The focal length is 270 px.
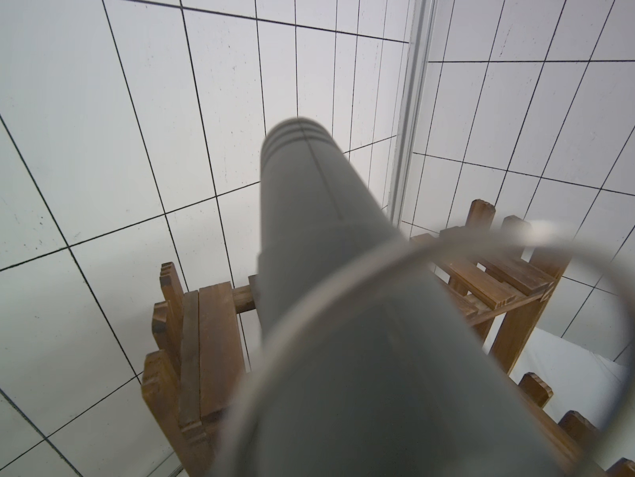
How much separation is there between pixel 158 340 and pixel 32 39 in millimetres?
185

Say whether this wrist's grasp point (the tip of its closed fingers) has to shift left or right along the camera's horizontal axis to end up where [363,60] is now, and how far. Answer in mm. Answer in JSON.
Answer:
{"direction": "right", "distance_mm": 70}

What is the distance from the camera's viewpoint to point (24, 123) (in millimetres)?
166

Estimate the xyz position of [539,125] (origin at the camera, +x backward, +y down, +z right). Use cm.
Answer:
(-45.0, -17.6, 37.0)

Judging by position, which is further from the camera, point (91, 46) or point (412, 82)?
point (412, 82)

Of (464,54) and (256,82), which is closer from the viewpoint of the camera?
(256,82)

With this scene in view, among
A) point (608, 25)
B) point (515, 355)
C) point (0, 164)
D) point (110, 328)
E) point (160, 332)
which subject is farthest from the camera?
point (608, 25)

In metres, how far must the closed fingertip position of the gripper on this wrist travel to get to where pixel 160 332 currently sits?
0.094

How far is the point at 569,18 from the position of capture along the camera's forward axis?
0.384 m

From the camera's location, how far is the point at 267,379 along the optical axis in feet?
0.204

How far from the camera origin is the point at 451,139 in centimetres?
54.2

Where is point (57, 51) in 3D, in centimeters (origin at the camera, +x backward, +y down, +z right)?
(-16.8, -11.1, -16.5)

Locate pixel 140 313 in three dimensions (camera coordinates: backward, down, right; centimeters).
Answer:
(-25.8, 6.8, -17.3)

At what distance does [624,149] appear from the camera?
0.401 meters

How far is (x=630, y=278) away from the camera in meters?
0.453

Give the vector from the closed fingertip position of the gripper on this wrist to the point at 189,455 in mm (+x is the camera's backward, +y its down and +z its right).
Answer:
(-44, 56, -66)

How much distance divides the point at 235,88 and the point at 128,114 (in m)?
0.108

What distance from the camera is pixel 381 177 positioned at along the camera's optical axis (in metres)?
0.573

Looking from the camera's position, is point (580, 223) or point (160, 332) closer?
point (160, 332)

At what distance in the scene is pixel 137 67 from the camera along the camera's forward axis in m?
0.201

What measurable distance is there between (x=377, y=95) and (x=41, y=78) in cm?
42.8

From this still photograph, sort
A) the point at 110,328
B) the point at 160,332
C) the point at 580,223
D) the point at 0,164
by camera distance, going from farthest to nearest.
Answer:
the point at 580,223, the point at 110,328, the point at 0,164, the point at 160,332

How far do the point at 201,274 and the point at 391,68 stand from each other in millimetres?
441

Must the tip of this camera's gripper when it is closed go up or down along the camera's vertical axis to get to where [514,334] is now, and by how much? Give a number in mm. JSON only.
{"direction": "down", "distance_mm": 37}

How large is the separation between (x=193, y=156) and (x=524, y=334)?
35.4cm

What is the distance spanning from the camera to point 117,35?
187 mm

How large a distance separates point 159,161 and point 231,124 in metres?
0.086
